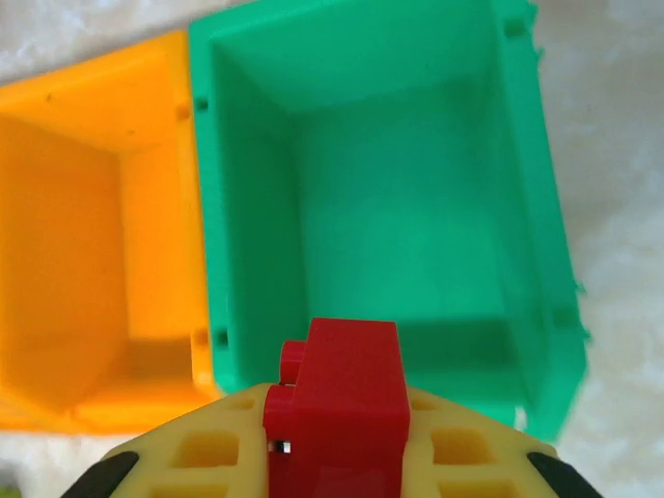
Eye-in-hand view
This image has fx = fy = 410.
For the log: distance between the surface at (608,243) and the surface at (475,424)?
15.4 cm
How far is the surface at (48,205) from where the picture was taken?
20.4 cm
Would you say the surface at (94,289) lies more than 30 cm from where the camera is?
Nope
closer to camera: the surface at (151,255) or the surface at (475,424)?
The surface at (475,424)
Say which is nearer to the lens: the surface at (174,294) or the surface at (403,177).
The surface at (403,177)
